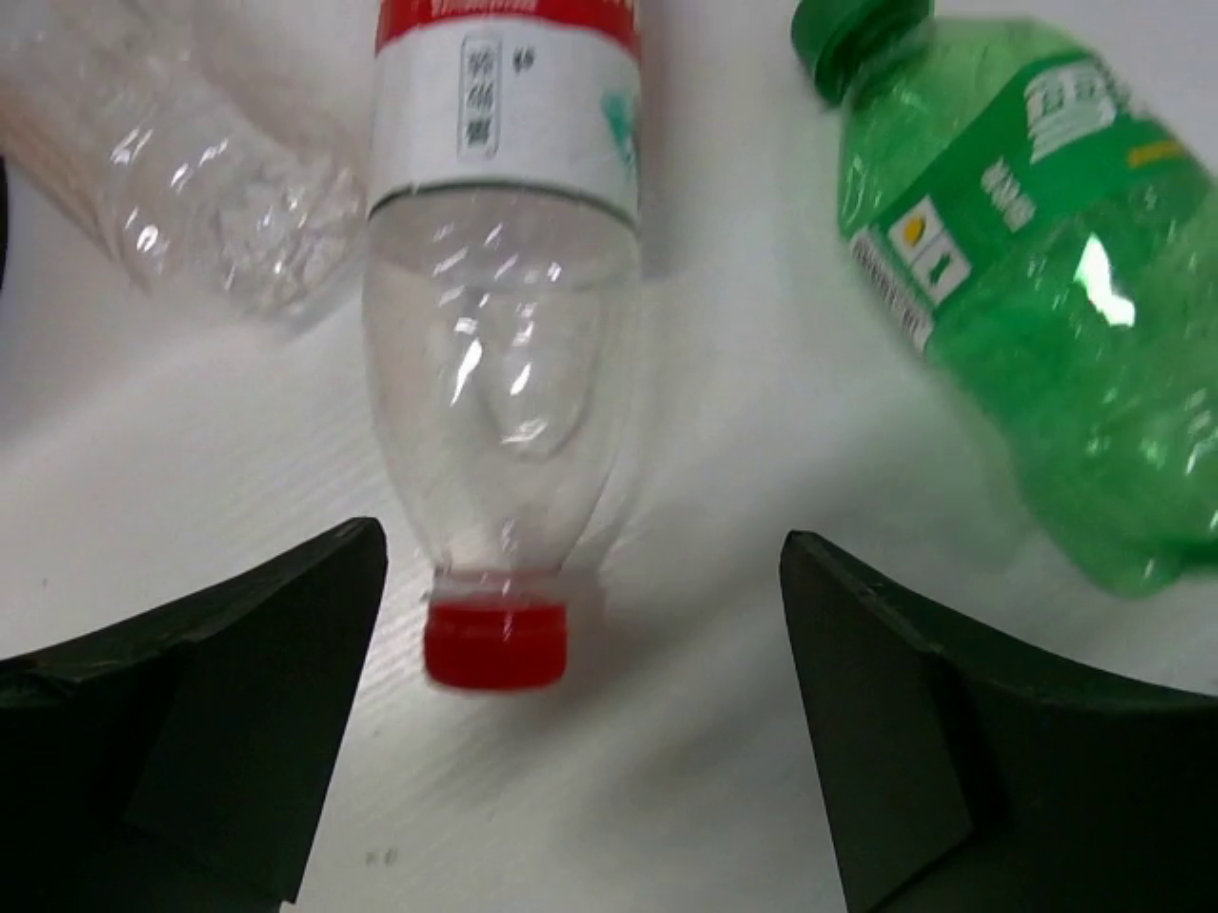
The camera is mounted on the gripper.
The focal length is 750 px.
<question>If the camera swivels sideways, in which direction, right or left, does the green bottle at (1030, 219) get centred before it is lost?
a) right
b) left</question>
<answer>a)</answer>
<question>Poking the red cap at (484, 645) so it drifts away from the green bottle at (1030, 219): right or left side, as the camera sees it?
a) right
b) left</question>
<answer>a)</answer>
